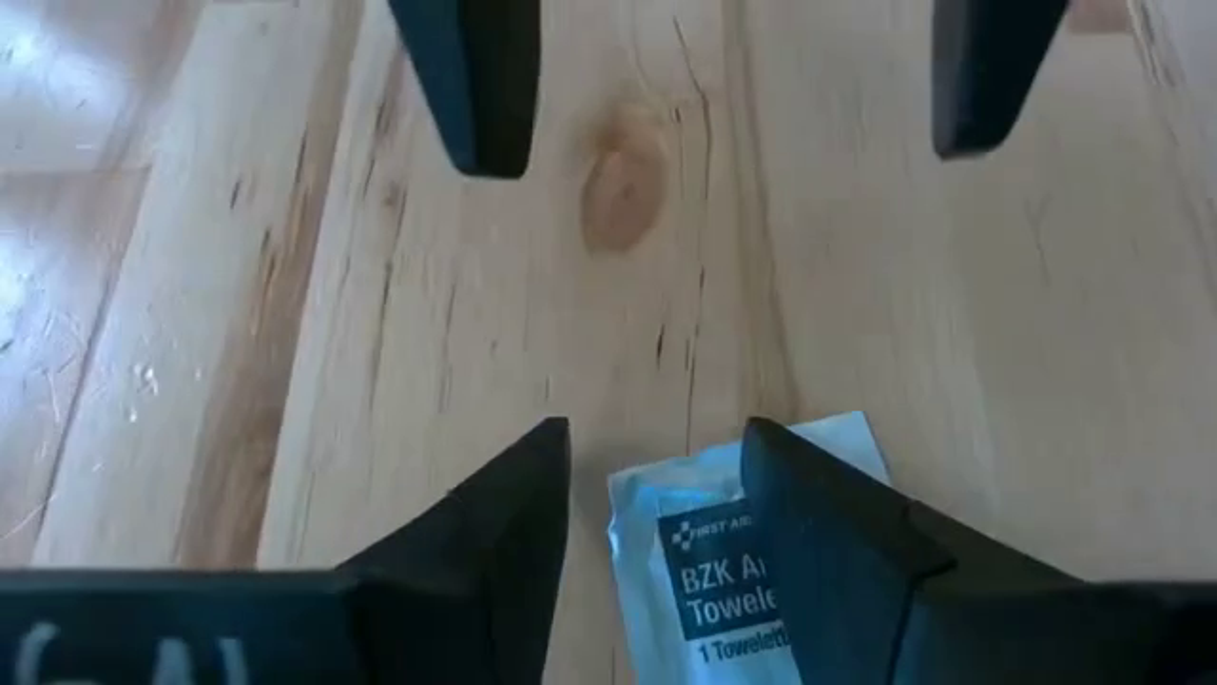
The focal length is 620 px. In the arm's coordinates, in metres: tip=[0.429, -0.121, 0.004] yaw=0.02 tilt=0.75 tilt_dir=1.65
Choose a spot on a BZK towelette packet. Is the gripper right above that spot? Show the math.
BZK towelette packet: at (763, 552)
Spot straight below the gripper: (670, 455)
Offset right in the image ≈ 0.014 m
Offset up in the image ≈ -0.016 m
Image right, in the arm's axes = (cos(yaw), sin(yaw)) = (cos(0.02), sin(0.02)) = (1.000, 0.020)
Image up, in the arm's axes = (-sin(yaw), cos(yaw)) = (-0.020, 1.000)
Move = offset right × image right + offset up × image up = 0.014 × (1.000, 0.020) + (-0.016) × (-0.020, 1.000) = (0.014, -0.016) m
Target = tip + move = (0.429, -0.121) + (0.014, -0.016) = (0.443, -0.137) m
Length of the move = √(0.014² + (-0.016)²) = 0.021 m
Lined up (within 0.02 m)? 0.021 ≥ 0.02, so no
